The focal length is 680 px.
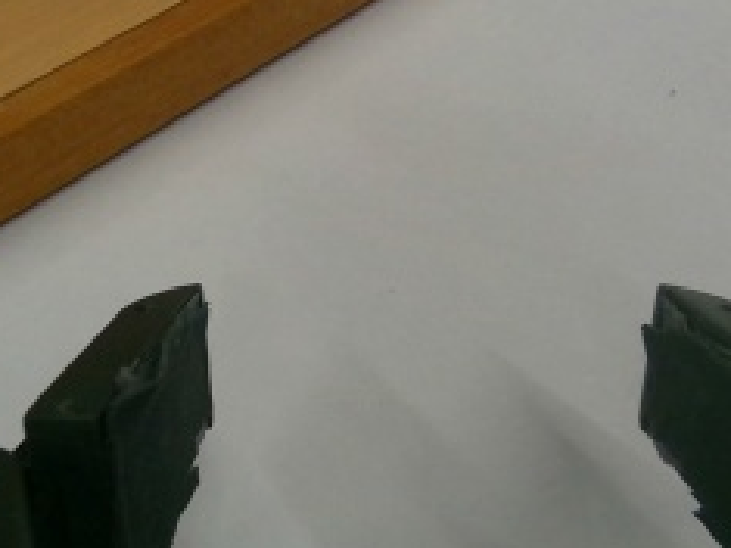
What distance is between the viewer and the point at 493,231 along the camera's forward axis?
145 millimetres

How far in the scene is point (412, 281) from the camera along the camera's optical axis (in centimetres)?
13.9

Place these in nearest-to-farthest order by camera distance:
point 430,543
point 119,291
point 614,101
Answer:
1. point 430,543
2. point 119,291
3. point 614,101

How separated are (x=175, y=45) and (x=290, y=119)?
0.030 m

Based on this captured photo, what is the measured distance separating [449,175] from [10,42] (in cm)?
10.0

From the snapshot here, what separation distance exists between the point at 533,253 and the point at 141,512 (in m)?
0.098

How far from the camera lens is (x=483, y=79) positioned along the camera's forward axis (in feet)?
0.553

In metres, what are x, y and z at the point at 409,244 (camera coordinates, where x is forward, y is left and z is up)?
(0.144, -0.009, 0.006)

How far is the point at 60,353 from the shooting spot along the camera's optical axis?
13.1 cm

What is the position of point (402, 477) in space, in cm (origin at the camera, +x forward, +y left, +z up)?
(11.9, -0.7, -3.6)

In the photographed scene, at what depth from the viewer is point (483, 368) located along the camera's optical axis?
12.9cm

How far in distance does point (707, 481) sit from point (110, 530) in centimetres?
6.7

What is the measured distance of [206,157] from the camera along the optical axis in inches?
6.14

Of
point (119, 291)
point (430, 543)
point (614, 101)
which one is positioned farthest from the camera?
point (614, 101)

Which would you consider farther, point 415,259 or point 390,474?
point 415,259

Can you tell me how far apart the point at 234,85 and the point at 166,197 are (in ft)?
0.119

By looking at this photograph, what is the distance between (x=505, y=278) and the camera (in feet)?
0.457

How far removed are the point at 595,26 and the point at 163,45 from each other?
0.110m

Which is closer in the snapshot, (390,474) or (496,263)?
(390,474)

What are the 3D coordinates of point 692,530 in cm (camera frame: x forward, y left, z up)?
(11.3, -5.6, -4.4)

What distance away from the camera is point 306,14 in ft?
0.551

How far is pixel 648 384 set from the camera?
0.090 meters
